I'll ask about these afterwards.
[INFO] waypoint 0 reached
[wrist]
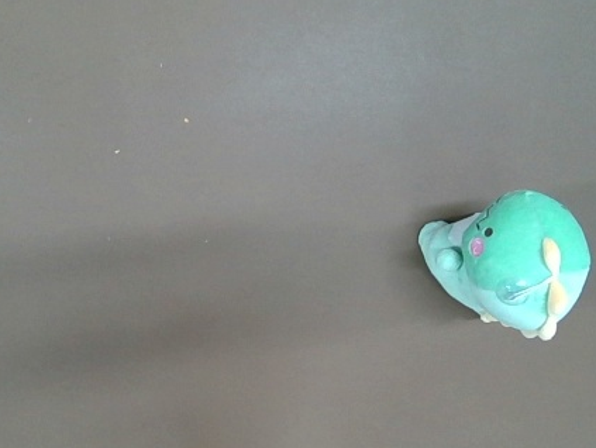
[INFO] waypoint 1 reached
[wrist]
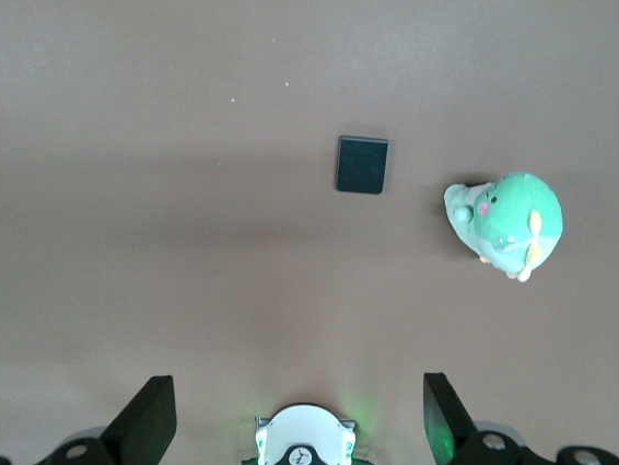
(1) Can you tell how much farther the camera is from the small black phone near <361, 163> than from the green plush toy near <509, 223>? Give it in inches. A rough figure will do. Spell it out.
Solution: six inches
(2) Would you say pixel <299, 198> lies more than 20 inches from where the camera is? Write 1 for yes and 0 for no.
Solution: 1
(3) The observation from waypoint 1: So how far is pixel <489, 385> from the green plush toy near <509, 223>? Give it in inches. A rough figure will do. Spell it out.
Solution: sixteen inches
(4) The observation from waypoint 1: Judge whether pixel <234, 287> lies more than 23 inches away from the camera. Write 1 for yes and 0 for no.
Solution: 1
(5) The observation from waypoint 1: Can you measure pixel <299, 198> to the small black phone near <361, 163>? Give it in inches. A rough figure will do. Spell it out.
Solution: four inches
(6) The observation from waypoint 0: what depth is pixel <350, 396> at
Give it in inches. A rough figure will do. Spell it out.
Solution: twenty-six inches
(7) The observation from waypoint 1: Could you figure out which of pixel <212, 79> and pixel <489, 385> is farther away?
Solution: pixel <489, 385>
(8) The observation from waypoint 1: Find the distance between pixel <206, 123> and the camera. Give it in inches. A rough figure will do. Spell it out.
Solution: twenty-five inches
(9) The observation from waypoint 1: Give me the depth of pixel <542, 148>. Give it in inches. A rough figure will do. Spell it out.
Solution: twenty-five inches
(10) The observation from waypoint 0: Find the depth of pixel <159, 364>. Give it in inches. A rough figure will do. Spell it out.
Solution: twenty-five inches
